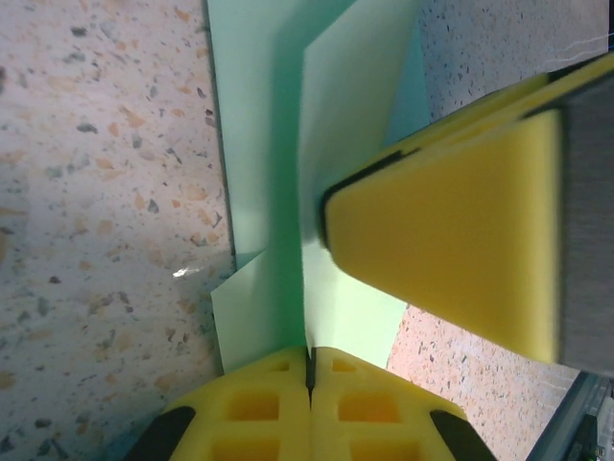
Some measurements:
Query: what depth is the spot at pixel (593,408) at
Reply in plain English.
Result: In camera coordinates, the spot at pixel (593,408) has a depth of 43.5 cm.
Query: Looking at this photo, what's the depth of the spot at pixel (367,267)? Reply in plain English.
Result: From the lens, the spot at pixel (367,267) is about 6.8 cm away.
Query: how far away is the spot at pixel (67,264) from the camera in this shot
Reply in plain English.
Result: Measured from the camera, the spot at pixel (67,264) is 6.1 cm away.
